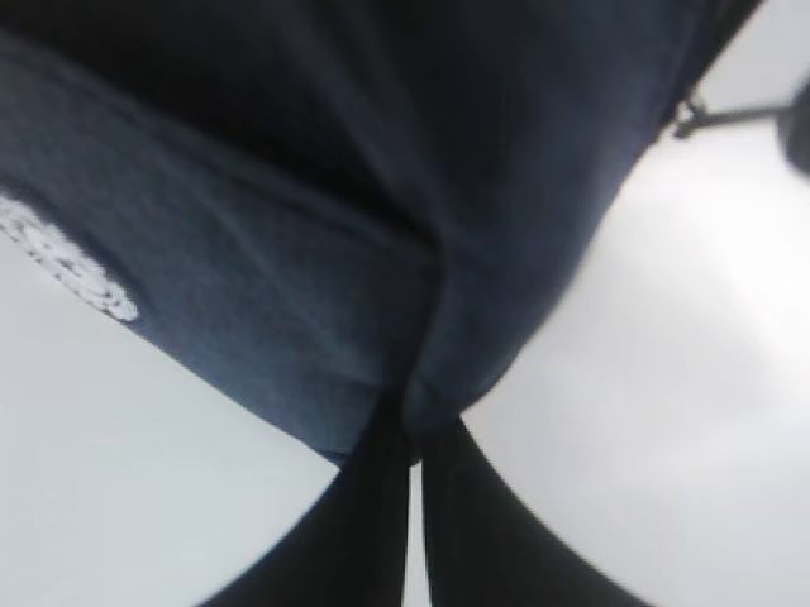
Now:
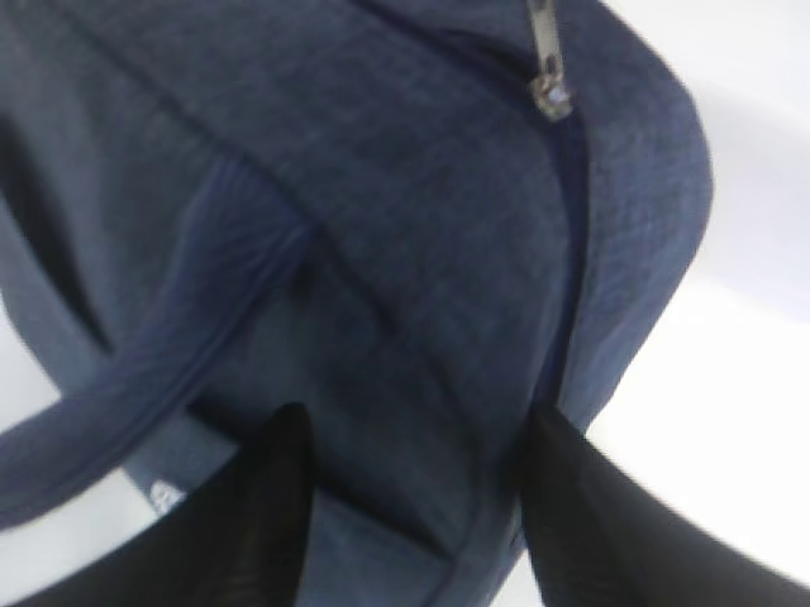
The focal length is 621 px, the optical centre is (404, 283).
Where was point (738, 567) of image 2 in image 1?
on the gripper
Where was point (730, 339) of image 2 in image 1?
out of view
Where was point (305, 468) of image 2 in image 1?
on the gripper
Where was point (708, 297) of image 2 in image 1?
out of view
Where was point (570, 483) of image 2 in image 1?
on the gripper
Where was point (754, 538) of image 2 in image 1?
out of view
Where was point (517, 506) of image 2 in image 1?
on the gripper
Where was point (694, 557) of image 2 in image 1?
on the gripper
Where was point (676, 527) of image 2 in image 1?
on the gripper
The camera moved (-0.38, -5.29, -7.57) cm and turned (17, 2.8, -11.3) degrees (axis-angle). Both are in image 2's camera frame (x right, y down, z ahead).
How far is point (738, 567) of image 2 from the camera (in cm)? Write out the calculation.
Match in image 1: it moves with the camera, so can't triangulate
Depth by eye ≈ 6.8 cm
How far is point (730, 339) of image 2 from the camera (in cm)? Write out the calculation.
Match in image 1: out of view, so can't triangulate
Depth by eye ≈ 32.2 cm
